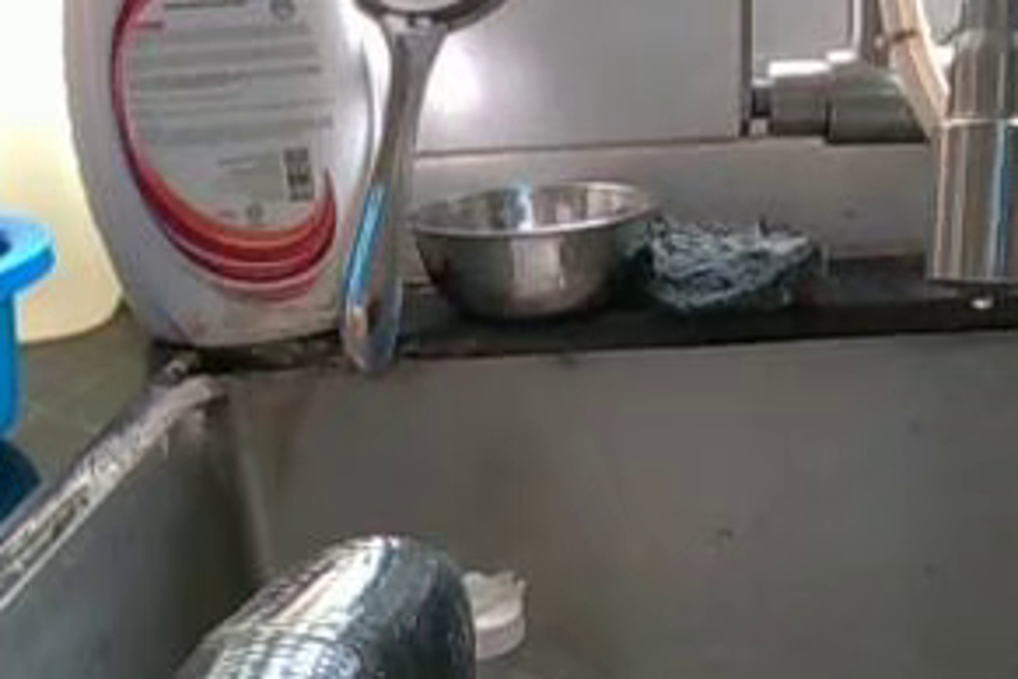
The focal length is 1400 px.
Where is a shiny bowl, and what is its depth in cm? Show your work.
Position in the image: (536, 250)
Edges: (424, 262), (640, 241)
Apparent size = sqrt((640 - 424)**2 + (262 - 241)**2) = 217 px
Actual size ~ 7.4 cm
Distance = focal length * actual size / apparent size = 1400 * 7.4 / 217 = 47.7 cm
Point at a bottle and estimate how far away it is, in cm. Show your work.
Position in the image: (218, 64)
Edges: (68, 19), (358, 19)
Apparent size = 358 - 68 = 290 px
Actual size ~ 8.9 cm
Distance = focal length * actual size / apparent size = 1400 * 8.9 / 290 = 43.0 cm
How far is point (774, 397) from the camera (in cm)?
48.2
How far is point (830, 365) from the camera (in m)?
0.480
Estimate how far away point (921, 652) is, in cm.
52.4
